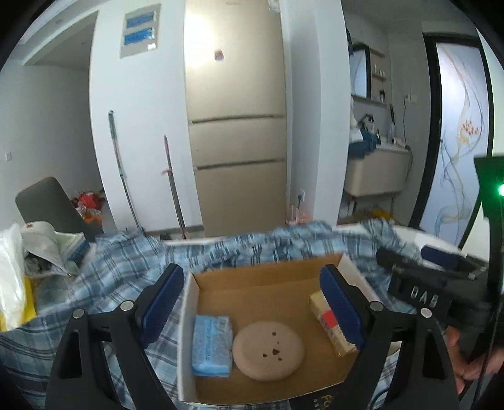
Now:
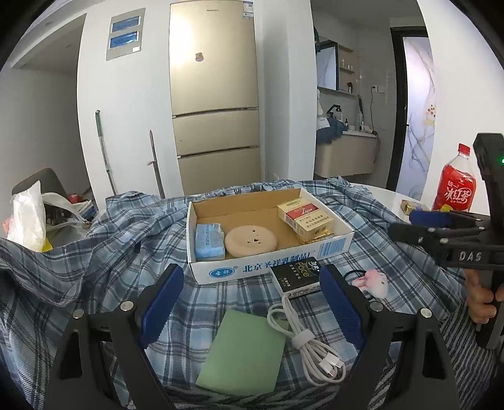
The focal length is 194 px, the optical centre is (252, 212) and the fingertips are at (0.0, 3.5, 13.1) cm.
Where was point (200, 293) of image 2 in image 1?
out of view
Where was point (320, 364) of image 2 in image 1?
out of view
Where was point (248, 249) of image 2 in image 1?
[263, 371]
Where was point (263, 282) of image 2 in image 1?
out of view
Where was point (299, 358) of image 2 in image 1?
out of view
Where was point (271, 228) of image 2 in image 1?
[298, 328]
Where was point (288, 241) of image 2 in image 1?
[319, 349]
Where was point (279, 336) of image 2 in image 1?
out of view
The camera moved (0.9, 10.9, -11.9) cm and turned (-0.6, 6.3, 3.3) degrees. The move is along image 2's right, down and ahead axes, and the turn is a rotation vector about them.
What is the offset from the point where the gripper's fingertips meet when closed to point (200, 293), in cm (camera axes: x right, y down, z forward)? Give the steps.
In image 1: out of view, so can't triangulate
Depth by eye ≈ 22.5 cm
Right of the camera ≈ -6.6 cm
Down from the camera ≈ 10.2 cm
Offset = (right, down, depth) - fingertips = (-6.6, 10.2, 22.5) - (0.0, 3.5, 13.1) = (-6.6, 6.7, 9.4) cm
Would the fingertips close on that exact spot? no
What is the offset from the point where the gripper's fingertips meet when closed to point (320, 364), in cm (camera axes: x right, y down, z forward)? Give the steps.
In image 1: out of view, so can't triangulate
Depth by eye ≈ 12.8 cm
Right of the camera ≈ 6.2 cm
Down from the camera ≈ 13.8 cm
Offset = (right, down, depth) - fingertips = (6.2, 13.8, 12.8) - (0.0, 3.5, 13.1) = (6.2, 10.3, -0.3) cm
Would the fingertips close on that exact spot? no
